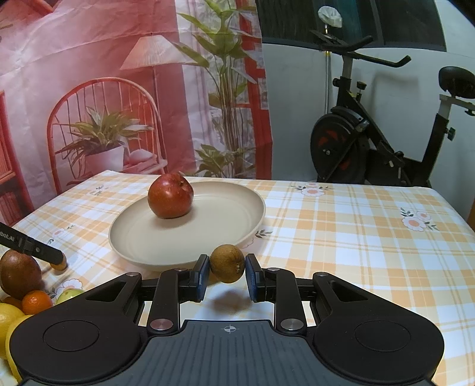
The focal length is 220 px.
Work out how far the exercise bike seen at 343,157 is from the plate seen at 226,213. (in cm) Answer: 106.9
Work out how far the apple seen at 170,193 is from the small brown fruit seen at 226,259. (in cm) Answer: 16.5
Hey, how wide's the apple seen at 170,193? (in cm) Answer: 6.4
What is the depth value of the apple seen at 170,193? (in cm) Answer: 27.6
What distance is the exercise bike from the camera at? (in cm) Answer: 109.3
